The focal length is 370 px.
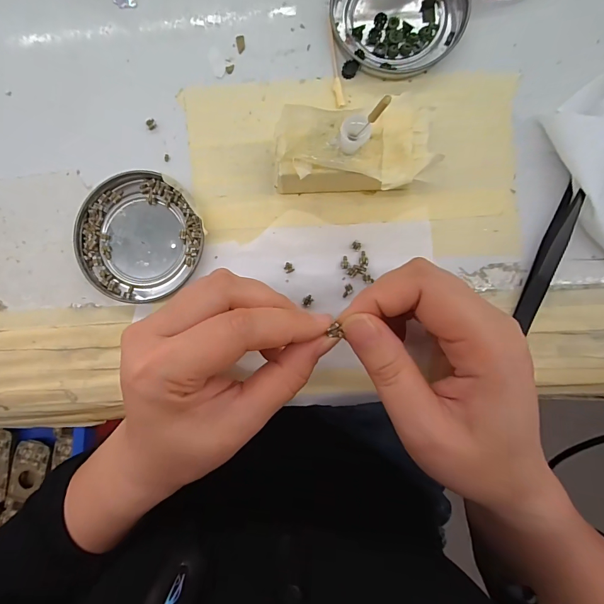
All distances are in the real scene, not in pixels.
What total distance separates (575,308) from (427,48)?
17.7 centimetres

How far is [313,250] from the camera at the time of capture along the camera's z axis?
226mm

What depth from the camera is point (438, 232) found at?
0.747 ft

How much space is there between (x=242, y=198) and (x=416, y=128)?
105 mm

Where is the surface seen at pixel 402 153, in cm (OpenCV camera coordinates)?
(5.1, -7.7, 19.4)

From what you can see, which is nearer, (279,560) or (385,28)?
(279,560)

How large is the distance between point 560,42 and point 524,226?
0.371 feet

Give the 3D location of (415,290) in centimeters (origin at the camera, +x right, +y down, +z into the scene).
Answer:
(4.6, -0.5, 15.7)

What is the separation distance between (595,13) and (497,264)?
161 mm

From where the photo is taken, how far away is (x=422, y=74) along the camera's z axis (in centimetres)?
22.9

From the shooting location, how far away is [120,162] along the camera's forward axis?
0.741 feet

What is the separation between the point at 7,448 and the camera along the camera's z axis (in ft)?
1.62

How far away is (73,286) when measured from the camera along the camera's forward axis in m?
0.22

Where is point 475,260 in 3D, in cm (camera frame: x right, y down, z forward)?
(10.2, -2.5, 22.9)

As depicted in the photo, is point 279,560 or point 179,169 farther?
point 179,169

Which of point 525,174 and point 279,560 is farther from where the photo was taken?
point 525,174

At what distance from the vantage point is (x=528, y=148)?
228 mm

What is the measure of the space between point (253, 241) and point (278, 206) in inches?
1.04

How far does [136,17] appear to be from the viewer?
0.23 meters

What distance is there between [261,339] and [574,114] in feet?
0.73

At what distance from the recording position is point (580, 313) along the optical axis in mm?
226
